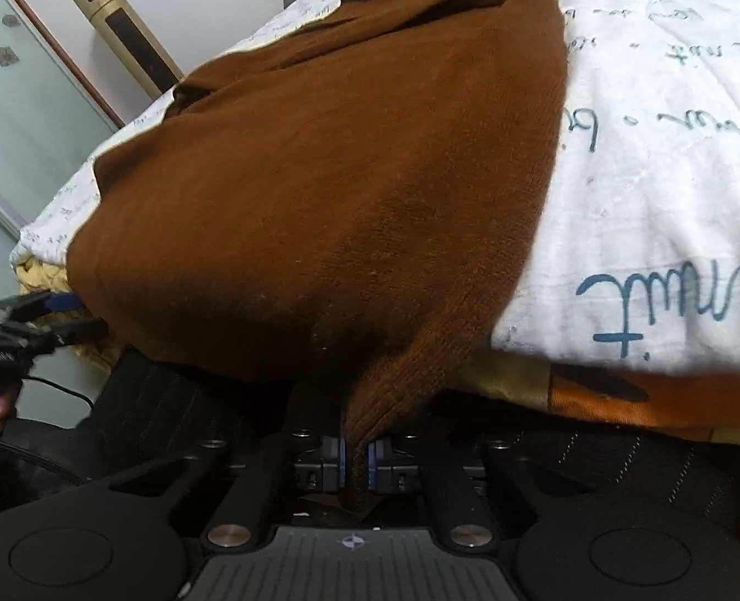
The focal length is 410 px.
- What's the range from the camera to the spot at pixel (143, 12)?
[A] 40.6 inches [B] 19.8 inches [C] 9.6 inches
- [A] 40.6 inches
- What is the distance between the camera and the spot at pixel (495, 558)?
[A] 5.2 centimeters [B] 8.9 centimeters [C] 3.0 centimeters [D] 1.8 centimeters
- [A] 5.2 centimeters
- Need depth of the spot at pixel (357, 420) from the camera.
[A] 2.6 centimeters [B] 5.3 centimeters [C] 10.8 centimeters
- [C] 10.8 centimeters
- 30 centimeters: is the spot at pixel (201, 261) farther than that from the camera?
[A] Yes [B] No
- [B] No
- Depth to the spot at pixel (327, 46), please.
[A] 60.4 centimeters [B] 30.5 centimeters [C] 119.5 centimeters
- [B] 30.5 centimeters
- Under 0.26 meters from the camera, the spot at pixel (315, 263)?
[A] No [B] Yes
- [B] Yes
